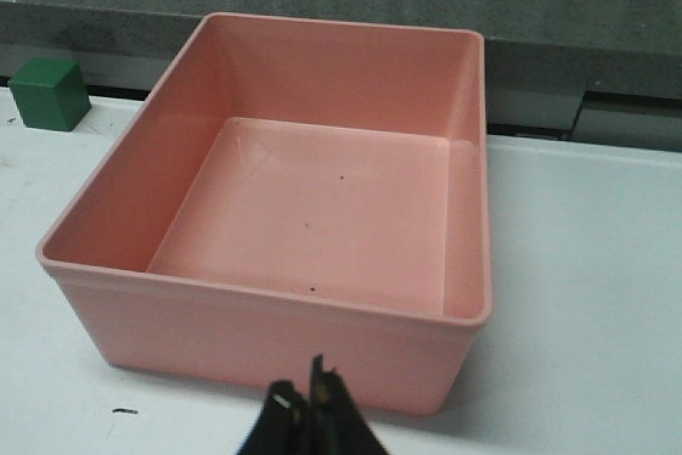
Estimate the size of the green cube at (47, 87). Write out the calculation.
Real span ~ 7.1 cm
Edges: (38, 59), (62, 131)
Span in pixels = sqrt((62 - 38)**2 + (131 - 59)**2) = 76 px
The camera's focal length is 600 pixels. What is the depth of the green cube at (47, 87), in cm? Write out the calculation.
Distance from the camera = focal length * real span / span in pixels = 600 * 7.1 / 76 = 56.1 cm
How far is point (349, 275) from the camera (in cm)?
44.4
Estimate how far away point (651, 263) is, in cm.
45.4
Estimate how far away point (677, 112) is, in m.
0.536
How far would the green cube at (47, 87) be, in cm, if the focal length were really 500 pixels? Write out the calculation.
Distance from the camera = focal length * real span / span in pixels = 500 * 7.1 / 76 = 46.7 cm
